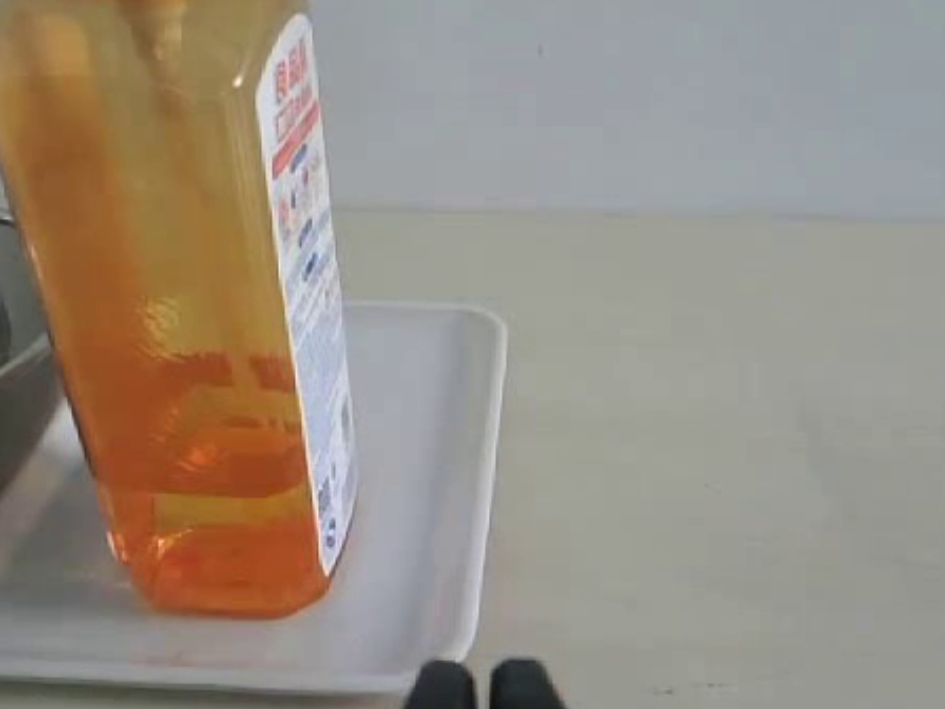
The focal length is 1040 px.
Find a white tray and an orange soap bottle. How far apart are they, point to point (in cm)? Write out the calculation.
White tray: at (30, 602), depth ≈ 38.5 cm
Orange soap bottle: at (157, 123), depth ≈ 26.2 cm
Difference in the image plane ≈ 16.2 cm
Depth difference = 38.5 - 26.2 = 12.3 cm
Total distance = √(difference in the image plane² + depth difference²) = √(16.2² + 12.3²) = 20.3 cm
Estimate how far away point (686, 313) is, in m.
0.57
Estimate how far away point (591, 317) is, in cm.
56.4
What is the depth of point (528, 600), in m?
0.39
